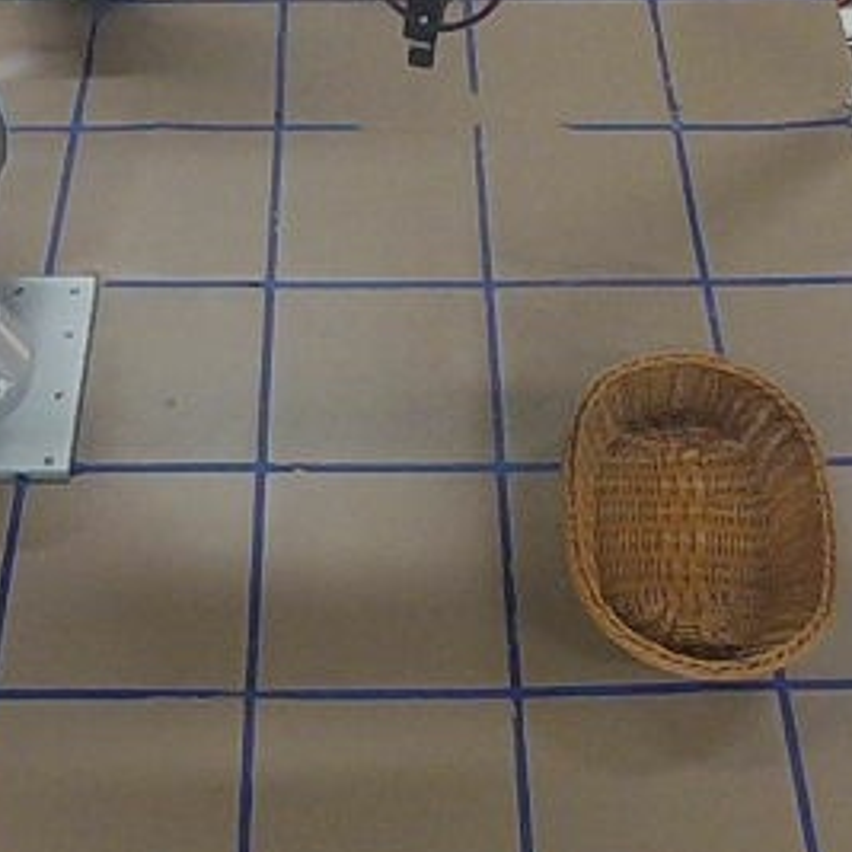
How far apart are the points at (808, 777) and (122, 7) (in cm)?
124.2
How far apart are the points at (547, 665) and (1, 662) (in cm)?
50.1
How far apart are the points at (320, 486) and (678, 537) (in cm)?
35.0
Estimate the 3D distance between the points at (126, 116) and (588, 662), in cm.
87.5
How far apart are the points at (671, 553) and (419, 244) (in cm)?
47.0
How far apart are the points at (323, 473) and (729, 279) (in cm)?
50.7
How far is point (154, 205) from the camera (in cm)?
135.9
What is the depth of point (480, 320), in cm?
127.9
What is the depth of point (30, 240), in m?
1.337
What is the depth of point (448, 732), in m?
1.048
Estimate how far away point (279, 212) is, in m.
1.355
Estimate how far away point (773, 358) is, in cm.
124.6
